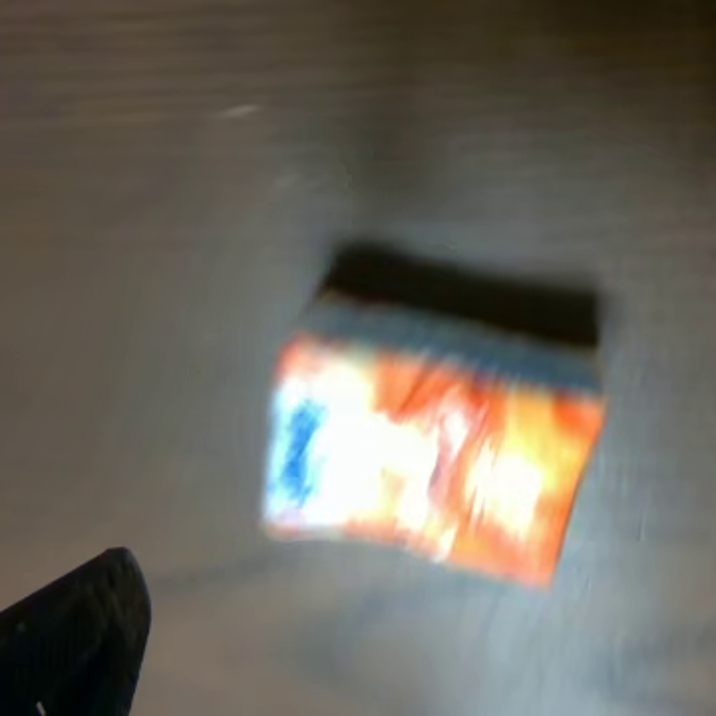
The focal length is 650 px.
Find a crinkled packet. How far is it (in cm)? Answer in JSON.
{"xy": [438, 408], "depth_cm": 13.0}
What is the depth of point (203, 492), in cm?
18.9
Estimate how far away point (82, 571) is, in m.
0.08
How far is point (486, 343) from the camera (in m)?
0.14
